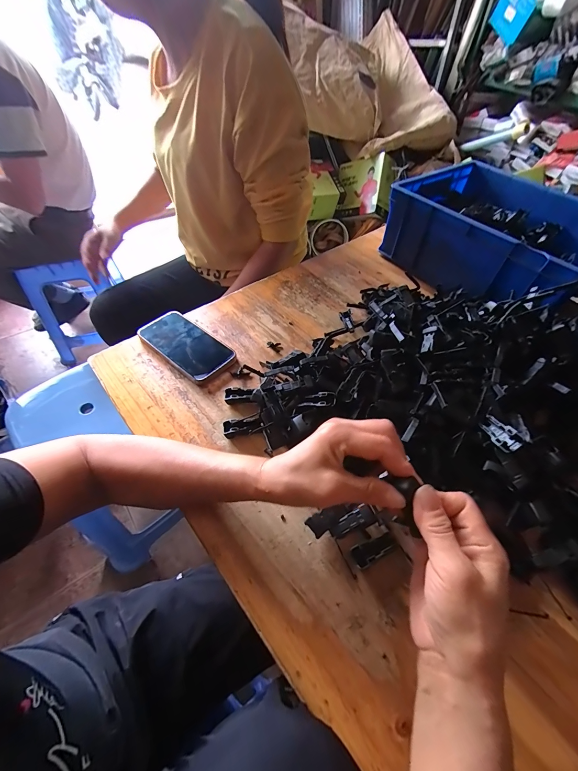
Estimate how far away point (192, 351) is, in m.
0.45
